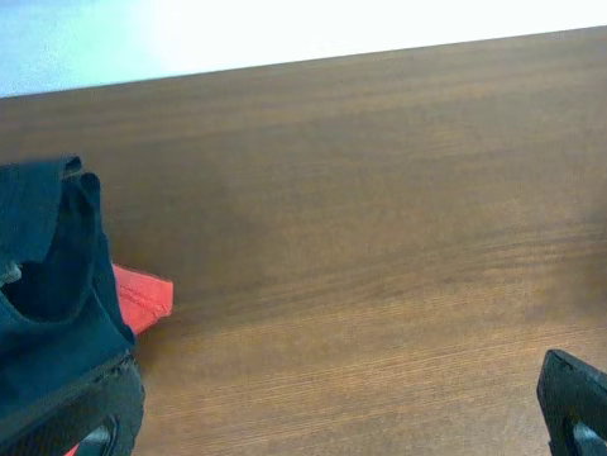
How far must the arm move sideways so the gripper is aligned with the large dark navy-blue fabric garment located at (32, 328)?
15.7 cm left.
What is the depth value of the large dark navy-blue fabric garment located at (32, 328)?
~20.5 cm.
